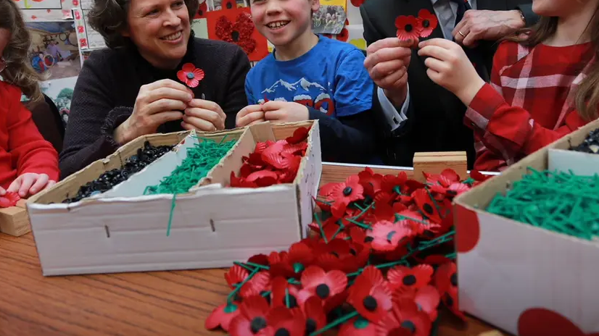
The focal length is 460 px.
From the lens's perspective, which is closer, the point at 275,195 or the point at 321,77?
the point at 275,195

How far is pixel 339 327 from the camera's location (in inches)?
22.7

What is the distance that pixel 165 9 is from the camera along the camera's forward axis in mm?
1523

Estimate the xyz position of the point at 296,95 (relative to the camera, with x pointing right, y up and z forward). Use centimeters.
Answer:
(-1, 26, 162)

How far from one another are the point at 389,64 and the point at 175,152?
23.6 inches

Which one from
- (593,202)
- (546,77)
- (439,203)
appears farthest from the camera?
(546,77)

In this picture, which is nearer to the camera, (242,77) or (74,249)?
(74,249)

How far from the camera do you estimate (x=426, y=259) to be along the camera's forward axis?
646 mm

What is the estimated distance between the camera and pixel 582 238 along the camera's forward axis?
48cm

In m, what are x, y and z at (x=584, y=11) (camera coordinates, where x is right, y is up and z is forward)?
(0.67, 0.37, 1.09)

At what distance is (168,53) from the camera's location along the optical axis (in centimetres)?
158

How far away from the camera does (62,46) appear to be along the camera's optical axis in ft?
7.86

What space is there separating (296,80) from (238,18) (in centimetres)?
121

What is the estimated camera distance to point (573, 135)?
781mm

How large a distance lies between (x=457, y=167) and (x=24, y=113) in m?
1.36

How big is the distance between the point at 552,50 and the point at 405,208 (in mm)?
688

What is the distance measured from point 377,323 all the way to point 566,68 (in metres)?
0.91

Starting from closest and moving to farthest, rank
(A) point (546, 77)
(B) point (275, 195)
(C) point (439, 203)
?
(B) point (275, 195)
(C) point (439, 203)
(A) point (546, 77)

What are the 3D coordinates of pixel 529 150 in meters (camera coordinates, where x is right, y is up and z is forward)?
(0.49, 0.04, 1.01)

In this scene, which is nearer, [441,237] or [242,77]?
[441,237]

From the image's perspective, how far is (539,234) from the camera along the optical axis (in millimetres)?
478

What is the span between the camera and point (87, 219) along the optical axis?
707 millimetres

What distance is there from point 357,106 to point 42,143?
1.03m
